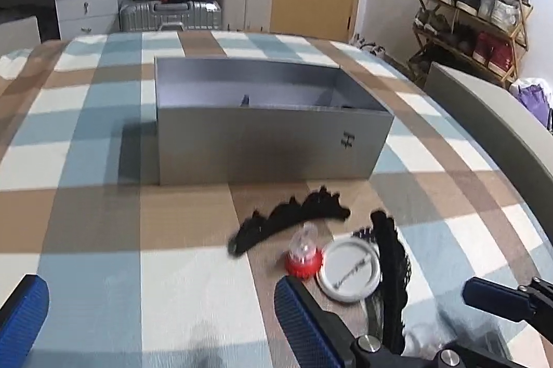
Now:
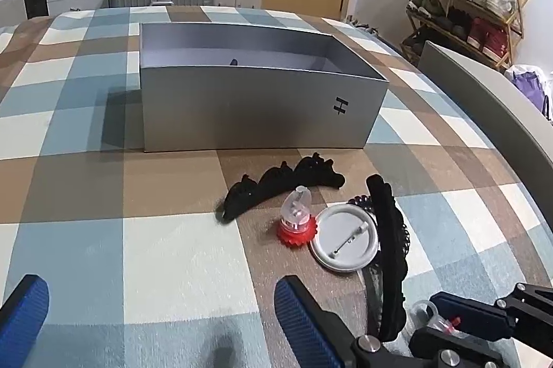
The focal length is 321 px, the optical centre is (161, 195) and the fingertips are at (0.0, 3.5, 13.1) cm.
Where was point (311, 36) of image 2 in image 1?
[319, 68]
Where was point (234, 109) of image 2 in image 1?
[245, 145]
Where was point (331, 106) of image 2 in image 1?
[338, 141]
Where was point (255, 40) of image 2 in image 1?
[266, 74]
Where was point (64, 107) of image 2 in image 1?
[81, 137]
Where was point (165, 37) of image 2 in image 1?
[179, 72]
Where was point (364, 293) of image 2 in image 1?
[366, 321]
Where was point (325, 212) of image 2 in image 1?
[331, 245]
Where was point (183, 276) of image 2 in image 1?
[196, 308]
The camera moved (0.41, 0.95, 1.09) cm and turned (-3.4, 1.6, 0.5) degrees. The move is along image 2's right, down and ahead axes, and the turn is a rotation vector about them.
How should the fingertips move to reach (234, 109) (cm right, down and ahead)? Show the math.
In image 1: (245, 145)
Lens distortion: too large to triangulate
Depth by eye ≈ 19.6 cm
Right of the camera ≈ 4.7 cm
Down from the camera ≈ -5.5 cm
Offset = (right, down, depth) - fingertips = (4.7, -5.5, 19.6) - (0.0, 3.5, 13.1) = (4.7, -9.0, 6.5) cm
Would the fingertips close on that exact spot? no
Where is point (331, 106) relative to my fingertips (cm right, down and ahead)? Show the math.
In image 1: (338, 141)
Lens distortion: too large to triangulate
Depth by eye ≈ 19.5 cm
Right of the camera ≈ 11.9 cm
Down from the camera ≈ -6.2 cm
Offset = (right, down, depth) - fingertips = (11.9, -6.2, 19.5) - (0.0, 3.5, 13.1) = (11.9, -9.7, 6.4) cm
Would the fingertips close on that exact spot? no
